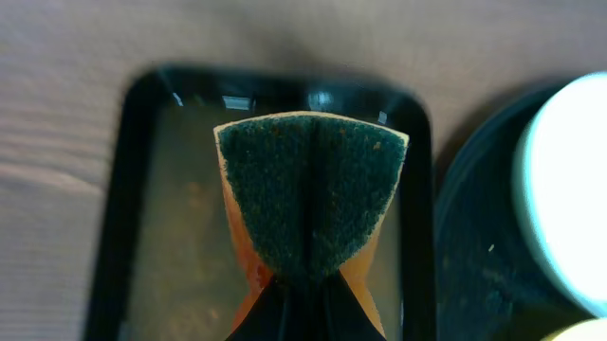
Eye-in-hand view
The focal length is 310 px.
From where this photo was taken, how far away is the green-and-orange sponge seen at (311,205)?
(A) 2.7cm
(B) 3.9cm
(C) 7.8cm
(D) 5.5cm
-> C
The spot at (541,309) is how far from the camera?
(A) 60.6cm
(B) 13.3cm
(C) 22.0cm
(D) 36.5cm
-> C
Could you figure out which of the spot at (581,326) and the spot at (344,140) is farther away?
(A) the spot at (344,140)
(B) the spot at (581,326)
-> B
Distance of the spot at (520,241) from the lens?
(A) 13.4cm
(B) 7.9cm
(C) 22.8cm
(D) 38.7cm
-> C
